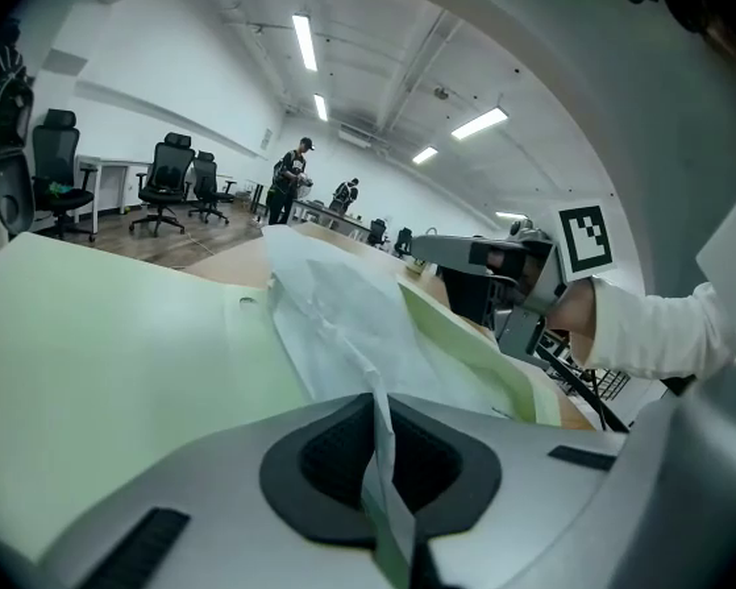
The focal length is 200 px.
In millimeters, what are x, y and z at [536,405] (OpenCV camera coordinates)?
(169, 109, 148)

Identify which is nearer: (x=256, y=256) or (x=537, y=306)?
(x=537, y=306)

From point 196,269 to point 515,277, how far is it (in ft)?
1.137

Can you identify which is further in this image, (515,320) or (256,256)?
(256,256)

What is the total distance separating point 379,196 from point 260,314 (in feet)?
19.926

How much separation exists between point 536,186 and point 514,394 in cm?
615.5

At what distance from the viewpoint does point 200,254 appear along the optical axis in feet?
5.337

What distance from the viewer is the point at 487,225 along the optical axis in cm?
590.1

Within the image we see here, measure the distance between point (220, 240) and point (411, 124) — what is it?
4880 millimetres

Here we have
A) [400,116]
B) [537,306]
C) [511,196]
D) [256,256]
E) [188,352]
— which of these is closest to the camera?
[188,352]

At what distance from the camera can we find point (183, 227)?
5.930 ft

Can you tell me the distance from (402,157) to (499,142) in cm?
272.3

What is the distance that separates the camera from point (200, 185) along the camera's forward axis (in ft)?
7.282

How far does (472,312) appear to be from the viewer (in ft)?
0.668

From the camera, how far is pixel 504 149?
328.0 cm

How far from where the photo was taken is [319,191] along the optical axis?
532.8 cm

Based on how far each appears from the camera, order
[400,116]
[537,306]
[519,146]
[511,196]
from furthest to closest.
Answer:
1. [511,196]
2. [400,116]
3. [519,146]
4. [537,306]

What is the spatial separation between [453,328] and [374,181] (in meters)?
6.085

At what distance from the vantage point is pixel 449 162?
499.7 cm

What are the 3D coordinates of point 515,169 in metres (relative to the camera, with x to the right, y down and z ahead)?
(3.543, -3.027, 3.718)

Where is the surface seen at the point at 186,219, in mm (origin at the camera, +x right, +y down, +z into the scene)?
(-2607, -1103, 2174)

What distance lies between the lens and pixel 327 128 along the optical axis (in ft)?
15.219

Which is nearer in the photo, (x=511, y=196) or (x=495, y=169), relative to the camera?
(x=495, y=169)
